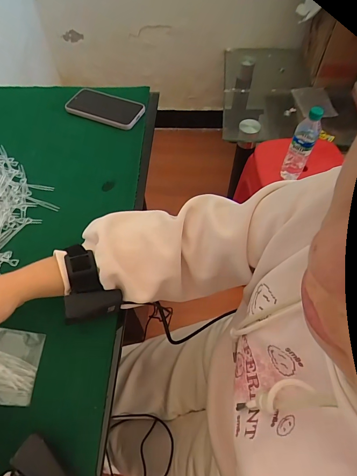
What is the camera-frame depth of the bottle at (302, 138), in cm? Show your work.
Edges: (319, 106), (284, 180)
Real span across the view ≈ 23.1 cm
Span in pixels = √((319 - 284)² + (180 - 106)²) = 82 px
Focal length ≈ 310 px
Distance = focal length × real span / span in pixels = 310 × 23.1 / 82 = 87.3 cm
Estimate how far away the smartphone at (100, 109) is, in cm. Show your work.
Edges: (70, 99), (140, 118)
Real span across the view ≈ 15.3 cm
Span in pixels = √((140 - 70)² + (118 - 99)²) = 73 px
Distance = focal length × real span / span in pixels = 310 × 15.3 / 73 = 65.0 cm
